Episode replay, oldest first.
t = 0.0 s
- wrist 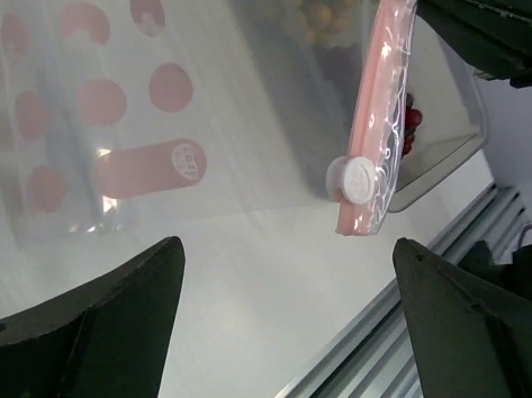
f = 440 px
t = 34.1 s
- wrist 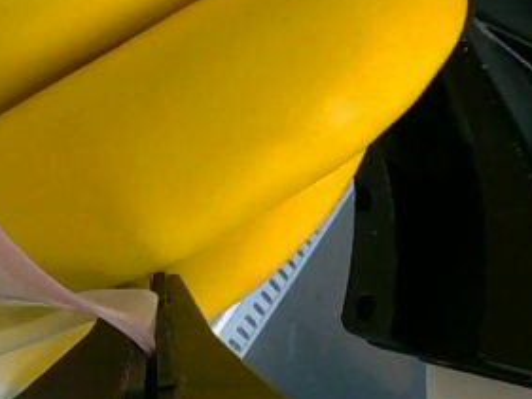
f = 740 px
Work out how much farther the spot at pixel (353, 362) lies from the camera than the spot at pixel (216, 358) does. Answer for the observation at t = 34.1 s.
Relative to the camera, the spot at pixel (353, 362) is deeper than the spot at pixel (216, 358) by 0.588 m.
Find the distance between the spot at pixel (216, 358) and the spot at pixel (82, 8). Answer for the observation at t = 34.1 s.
Taking depth into account, the spot at pixel (216, 358) and the spot at pixel (82, 8) are 0.056 m apart.
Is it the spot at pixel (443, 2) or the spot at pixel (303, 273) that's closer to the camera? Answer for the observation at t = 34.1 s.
Of the spot at pixel (443, 2) and the spot at pixel (303, 273), nearest the camera position is the spot at pixel (443, 2).
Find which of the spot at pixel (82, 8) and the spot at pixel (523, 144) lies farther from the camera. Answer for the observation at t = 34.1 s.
Between the spot at pixel (82, 8) and the spot at pixel (523, 144), the more distant from the lens is the spot at pixel (523, 144).
